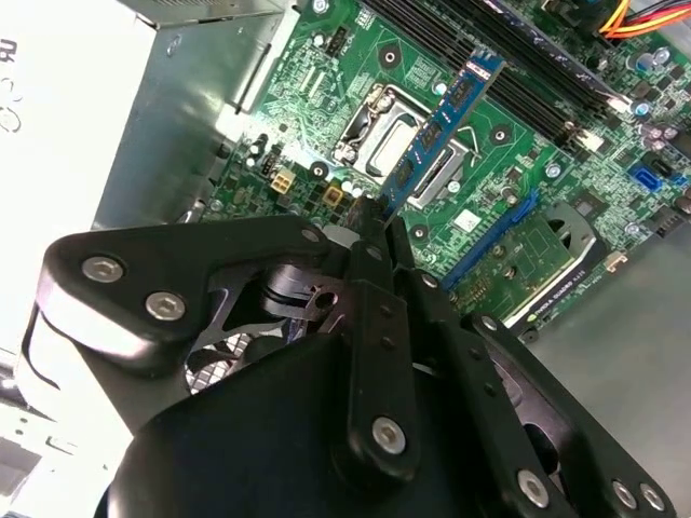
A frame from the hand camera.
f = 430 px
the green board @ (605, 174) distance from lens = 24.5 centimeters
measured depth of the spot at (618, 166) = 24.3 centimeters
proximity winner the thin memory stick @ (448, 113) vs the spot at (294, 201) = The thin memory stick @ (448, 113)
